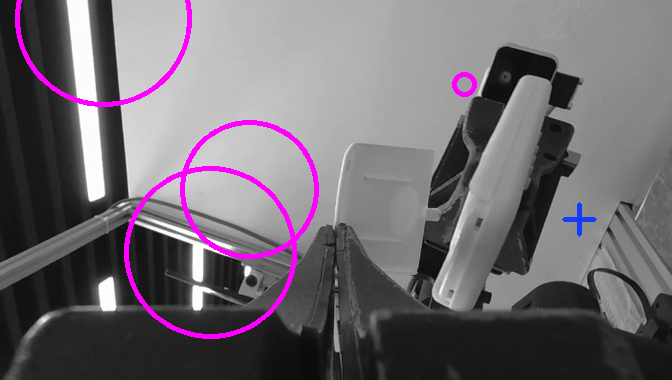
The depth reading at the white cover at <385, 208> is fifteen centimetres.
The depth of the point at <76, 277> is two hundred thirty-two centimetres.
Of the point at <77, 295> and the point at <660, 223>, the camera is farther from the point at <77, 295>.
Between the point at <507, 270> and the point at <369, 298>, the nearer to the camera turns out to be the point at <369, 298>.
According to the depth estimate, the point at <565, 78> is twenty-eight centimetres from the camera.
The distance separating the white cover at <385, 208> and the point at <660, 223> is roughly forty-nine centimetres.
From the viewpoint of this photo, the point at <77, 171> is two hundred thirteen centimetres away.
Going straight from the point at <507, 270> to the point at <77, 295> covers two hundred seventy centimetres.
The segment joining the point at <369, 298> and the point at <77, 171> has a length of two hundred forty-five centimetres.
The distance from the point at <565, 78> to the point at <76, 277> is two hundred sixty-six centimetres.
